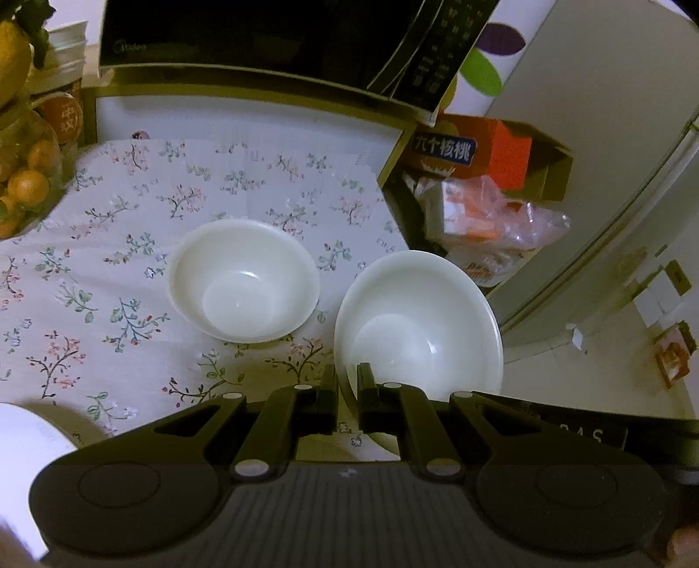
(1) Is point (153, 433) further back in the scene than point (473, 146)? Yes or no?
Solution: no
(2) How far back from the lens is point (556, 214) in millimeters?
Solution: 484 millimeters
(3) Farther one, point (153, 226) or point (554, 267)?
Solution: point (554, 267)
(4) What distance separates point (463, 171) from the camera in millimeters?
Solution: 567 millimeters
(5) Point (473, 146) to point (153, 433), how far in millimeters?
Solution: 627 millimeters
